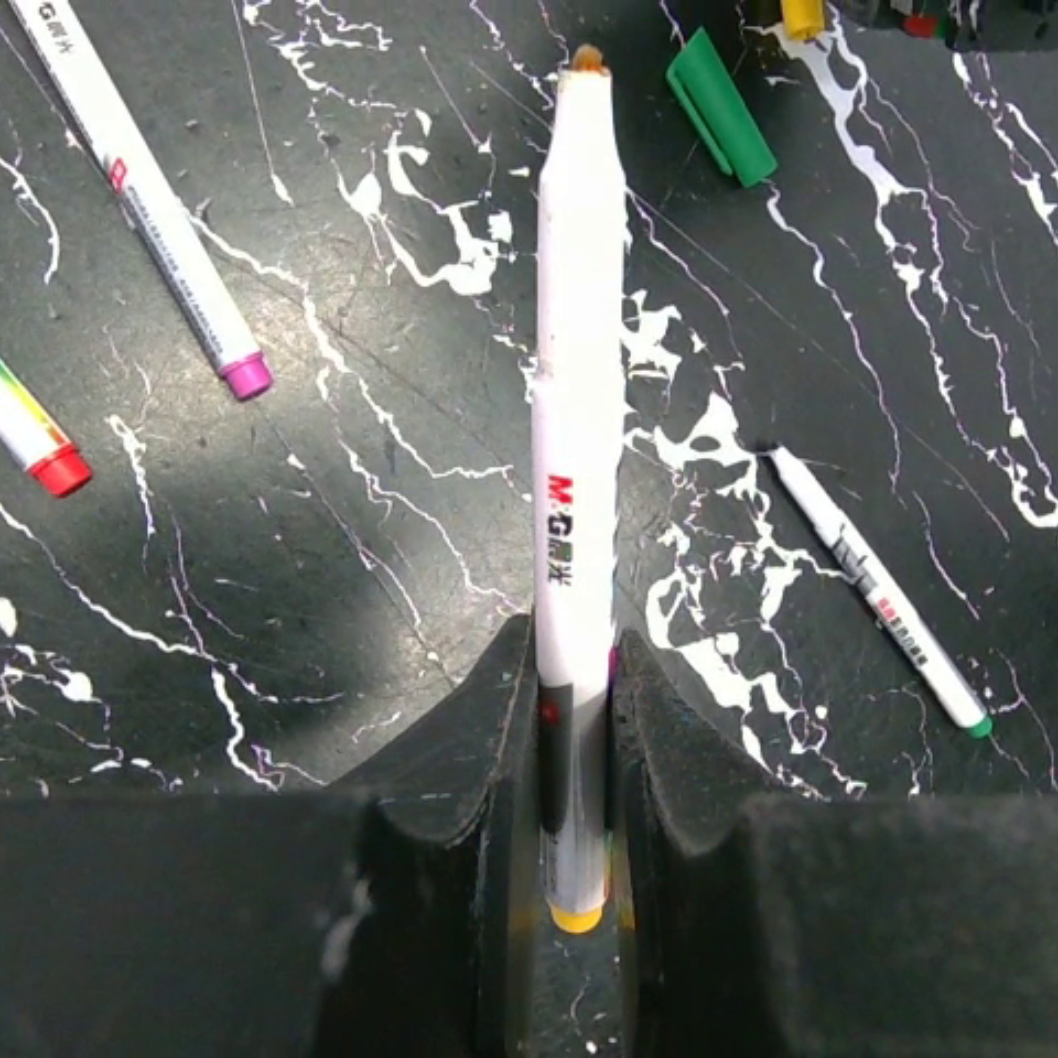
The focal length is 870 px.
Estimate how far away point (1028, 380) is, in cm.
29.9
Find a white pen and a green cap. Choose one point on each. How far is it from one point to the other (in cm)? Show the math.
White pen: at (832, 523), depth ≈ 26.1 cm
Green cap: at (699, 82), depth ≈ 23.0 cm
Difference in the image plane ≈ 12.5 cm
Depth difference = 26.1 - 23.0 = 3.1 cm
Distance = √(difference in the image plane² + depth difference²) = √(12.5² + 3.1²) = 12.9 cm
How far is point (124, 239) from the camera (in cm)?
18.7
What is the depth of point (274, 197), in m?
0.198
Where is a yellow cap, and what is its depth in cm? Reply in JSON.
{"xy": [571, 915], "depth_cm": 12.8}
